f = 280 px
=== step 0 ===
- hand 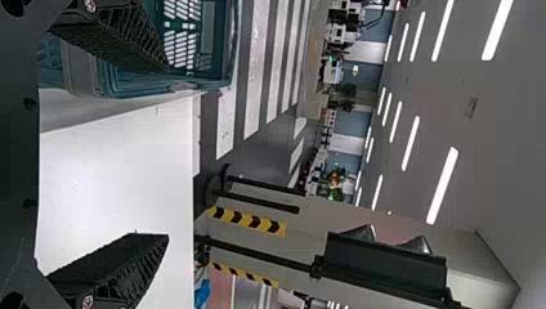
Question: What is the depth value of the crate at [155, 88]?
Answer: 0.33 m.

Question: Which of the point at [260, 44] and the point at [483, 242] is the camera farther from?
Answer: The point at [260, 44].

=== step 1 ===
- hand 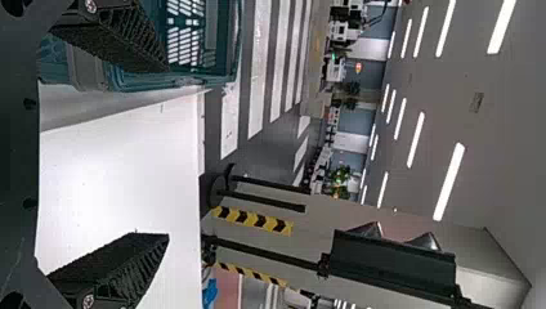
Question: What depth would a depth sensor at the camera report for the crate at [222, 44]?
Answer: 0.50 m.

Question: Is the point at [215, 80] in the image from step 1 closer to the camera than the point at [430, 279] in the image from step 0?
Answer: Yes.

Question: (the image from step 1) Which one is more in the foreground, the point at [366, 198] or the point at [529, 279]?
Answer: The point at [529, 279].

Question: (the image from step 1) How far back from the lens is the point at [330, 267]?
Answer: 1.73 m.

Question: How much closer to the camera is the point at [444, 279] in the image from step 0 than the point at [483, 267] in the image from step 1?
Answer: 0.65 m.

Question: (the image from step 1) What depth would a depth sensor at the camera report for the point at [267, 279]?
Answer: 2.83 m.

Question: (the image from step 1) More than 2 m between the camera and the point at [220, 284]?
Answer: Yes.

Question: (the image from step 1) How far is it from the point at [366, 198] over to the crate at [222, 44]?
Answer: 12.14 m.

